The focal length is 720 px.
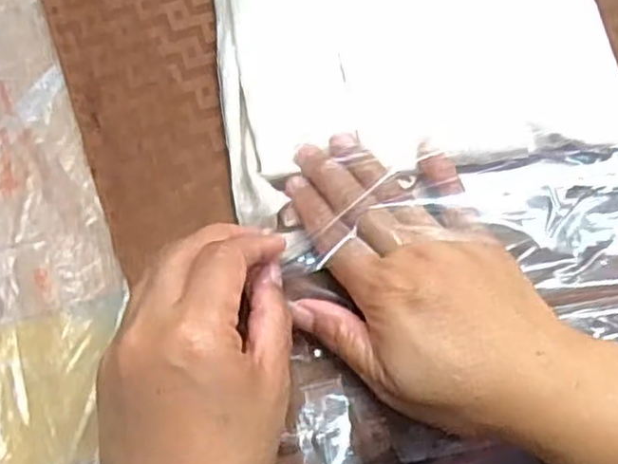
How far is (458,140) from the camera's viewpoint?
348mm

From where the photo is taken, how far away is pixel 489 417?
0.27 metres

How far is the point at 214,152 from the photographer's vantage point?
372 millimetres

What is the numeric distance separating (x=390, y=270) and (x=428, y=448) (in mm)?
79

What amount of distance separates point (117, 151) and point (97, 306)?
0.259 ft

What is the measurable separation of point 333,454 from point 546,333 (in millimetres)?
99

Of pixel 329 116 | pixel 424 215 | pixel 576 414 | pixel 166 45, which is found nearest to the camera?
pixel 576 414

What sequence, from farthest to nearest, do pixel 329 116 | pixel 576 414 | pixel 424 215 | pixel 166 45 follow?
pixel 166 45 > pixel 329 116 > pixel 424 215 > pixel 576 414

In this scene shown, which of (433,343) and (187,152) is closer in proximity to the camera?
(433,343)

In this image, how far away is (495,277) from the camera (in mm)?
298

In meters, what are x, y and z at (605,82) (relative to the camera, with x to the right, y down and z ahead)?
(0.158, -0.080, 0.367)

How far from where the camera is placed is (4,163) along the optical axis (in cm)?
37.6

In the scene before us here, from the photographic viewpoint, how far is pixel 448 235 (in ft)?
1.03

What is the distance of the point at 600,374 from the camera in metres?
0.27

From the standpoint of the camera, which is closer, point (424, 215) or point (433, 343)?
point (433, 343)

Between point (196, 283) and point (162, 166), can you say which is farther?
point (162, 166)

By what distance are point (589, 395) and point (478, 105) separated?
156 millimetres

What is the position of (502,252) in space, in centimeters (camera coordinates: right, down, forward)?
(8.6, 0.9, 31.1)

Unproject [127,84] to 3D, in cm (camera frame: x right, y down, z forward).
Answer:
(-9.3, -7.7, 38.6)

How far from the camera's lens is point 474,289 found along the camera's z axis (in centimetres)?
29.2

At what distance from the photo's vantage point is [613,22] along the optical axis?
1.305 feet

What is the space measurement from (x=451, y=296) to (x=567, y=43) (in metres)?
0.18

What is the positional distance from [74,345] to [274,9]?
19.0 cm
